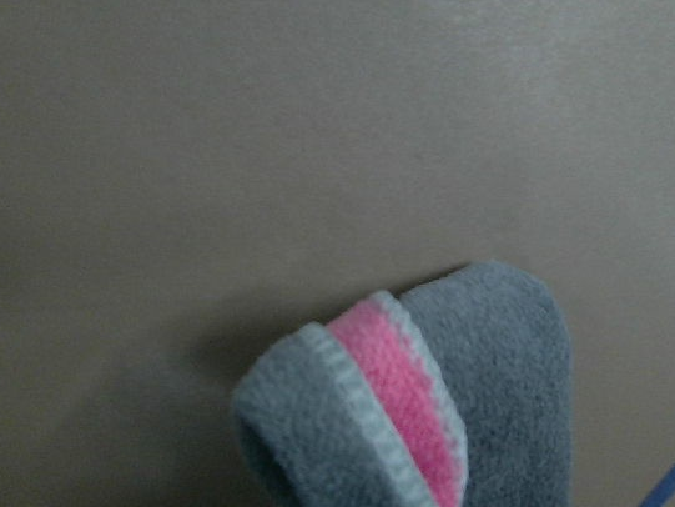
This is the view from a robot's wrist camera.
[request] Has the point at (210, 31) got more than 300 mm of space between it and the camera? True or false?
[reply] False
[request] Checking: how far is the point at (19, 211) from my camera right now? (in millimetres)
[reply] 153
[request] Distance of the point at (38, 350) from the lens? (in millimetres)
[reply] 162
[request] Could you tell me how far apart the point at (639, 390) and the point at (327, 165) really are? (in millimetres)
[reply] 142
